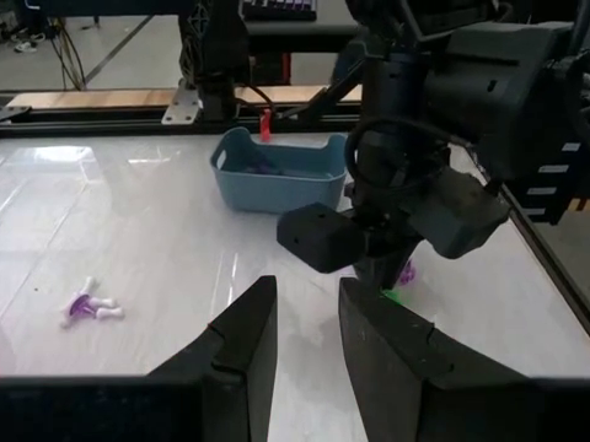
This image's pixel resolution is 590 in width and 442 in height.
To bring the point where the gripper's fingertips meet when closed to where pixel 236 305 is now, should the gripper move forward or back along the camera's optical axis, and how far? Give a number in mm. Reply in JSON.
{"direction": "back", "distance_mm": 25}

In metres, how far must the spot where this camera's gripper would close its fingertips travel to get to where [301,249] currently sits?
0.171

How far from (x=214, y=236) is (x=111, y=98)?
0.408 m

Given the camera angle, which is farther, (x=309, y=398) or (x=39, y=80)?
(x=39, y=80)

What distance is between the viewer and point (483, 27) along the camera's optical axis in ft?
0.733

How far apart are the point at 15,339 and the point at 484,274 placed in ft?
1.432

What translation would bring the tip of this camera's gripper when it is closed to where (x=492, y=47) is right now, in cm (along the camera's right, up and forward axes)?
(9.8, 11.0, 10.2)

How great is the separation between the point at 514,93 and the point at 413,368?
7.26 inches

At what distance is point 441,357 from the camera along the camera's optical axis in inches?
2.56

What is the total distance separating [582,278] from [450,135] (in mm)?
1595

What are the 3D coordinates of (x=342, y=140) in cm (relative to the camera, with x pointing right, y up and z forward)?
(5.4, 9.4, 47.1)

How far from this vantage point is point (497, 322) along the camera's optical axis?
0.355 meters

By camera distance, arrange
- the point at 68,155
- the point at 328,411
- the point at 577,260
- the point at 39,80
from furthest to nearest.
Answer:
the point at 39,80 > the point at 577,260 > the point at 68,155 > the point at 328,411

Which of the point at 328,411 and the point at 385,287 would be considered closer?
the point at 328,411

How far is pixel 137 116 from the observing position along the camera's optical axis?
2.073ft

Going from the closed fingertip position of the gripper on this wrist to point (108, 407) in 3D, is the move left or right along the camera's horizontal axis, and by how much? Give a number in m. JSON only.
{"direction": "left", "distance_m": 0.020}

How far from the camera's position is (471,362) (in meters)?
0.064

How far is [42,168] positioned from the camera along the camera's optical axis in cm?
53.0

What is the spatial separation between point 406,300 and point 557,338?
0.407 ft

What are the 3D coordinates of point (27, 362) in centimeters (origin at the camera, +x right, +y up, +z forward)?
(-22.3, -11.8, 31.5)

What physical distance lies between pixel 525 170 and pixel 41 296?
1.345ft

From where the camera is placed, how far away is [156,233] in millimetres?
435

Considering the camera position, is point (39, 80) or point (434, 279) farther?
point (39, 80)

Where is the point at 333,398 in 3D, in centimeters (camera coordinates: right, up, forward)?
(2.9, -13.4, 29.9)

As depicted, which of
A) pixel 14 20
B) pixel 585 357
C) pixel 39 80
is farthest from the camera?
pixel 14 20

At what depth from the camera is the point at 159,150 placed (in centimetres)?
56.8

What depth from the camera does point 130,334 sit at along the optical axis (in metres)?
0.337
